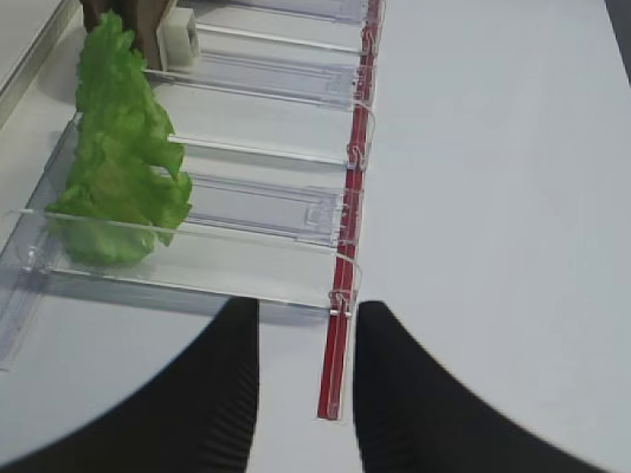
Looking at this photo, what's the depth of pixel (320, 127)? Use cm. about 39.6 centimetres
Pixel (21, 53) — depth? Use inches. about 16.2 inches
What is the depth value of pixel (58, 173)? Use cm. about 33.2 centimetres
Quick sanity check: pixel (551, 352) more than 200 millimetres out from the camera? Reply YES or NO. YES
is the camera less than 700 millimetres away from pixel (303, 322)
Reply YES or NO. YES
